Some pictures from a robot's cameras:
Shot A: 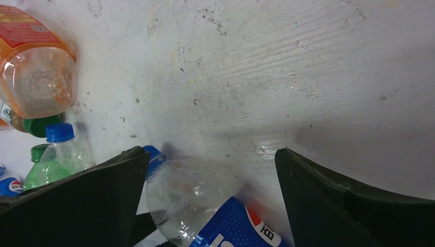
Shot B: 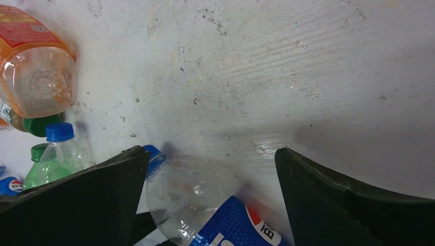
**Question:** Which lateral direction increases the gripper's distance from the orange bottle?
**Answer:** Right.

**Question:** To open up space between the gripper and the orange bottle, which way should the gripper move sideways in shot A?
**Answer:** Right.

